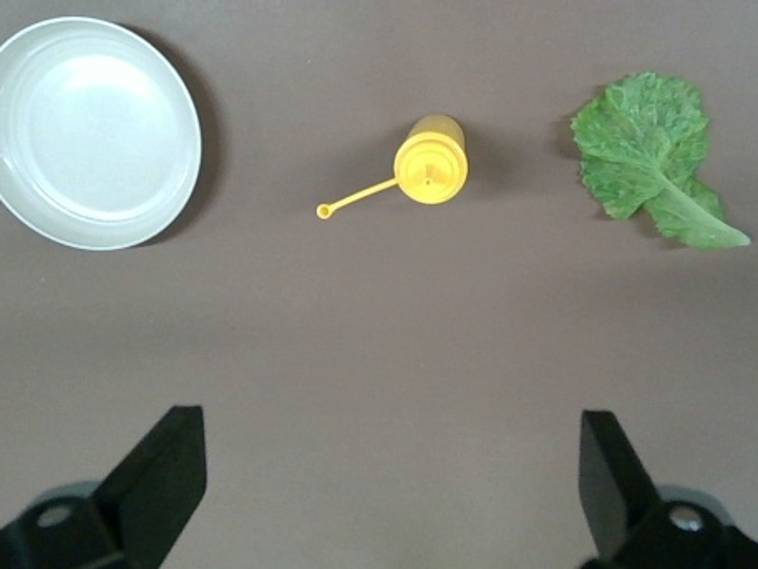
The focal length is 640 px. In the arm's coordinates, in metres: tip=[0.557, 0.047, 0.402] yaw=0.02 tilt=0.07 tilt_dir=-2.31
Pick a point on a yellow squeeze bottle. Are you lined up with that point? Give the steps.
Yellow squeeze bottle: at (430, 165)
Going straight down, the gripper lands at: (447, 182)
Gap right in the picture ≈ -0.006 m
Gap up in the picture ≈ 0.034 m
Picture right, in the arm's axes = (cos(yaw), sin(yaw)) = (cos(0.02), sin(0.02)) = (1.000, 0.020)
Picture up, in the arm's axes = (-sin(yaw), cos(yaw)) = (-0.020, 1.000)
Move = gap right × picture right + gap up × picture up = -0.006 × (1.000, 0.020) + 0.034 × (-0.020, 1.000) = (-0.007, 0.034) m
Target = tip + move = (0.557, 0.047) + (-0.007, 0.034) = (0.550, 0.081) m
Length of the move = √((-0.007)² + 0.034²) = 0.035 m
Lined up (within 0.02 m)? 0.035 ≥ 0.02, so no
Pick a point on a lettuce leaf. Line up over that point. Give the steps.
Lettuce leaf: at (641, 138)
Going straight down, the gripper lands at: (447, 182)
Gap right in the picture ≈ 0.161 m
Gap up in the picture ≈ 0.038 m
Picture right, in the arm's axes = (cos(yaw), sin(yaw)) = (cos(0.02), sin(0.02)) = (1.000, 0.020)
Picture up, in the arm's axes = (-sin(yaw), cos(yaw)) = (-0.020, 1.000)
Move = gap right × picture right + gap up × picture up = 0.161 × (1.000, 0.020) + 0.038 × (-0.020, 1.000) = (0.160, 0.041) m
Target = tip + move = (0.557, 0.047) + (0.160, 0.041) = (0.717, 0.088) m
Length of the move = √(0.160² + 0.041²) = 0.165 m
Already lined up (within 0.02 m)? 0.165 ≥ 0.02, so no
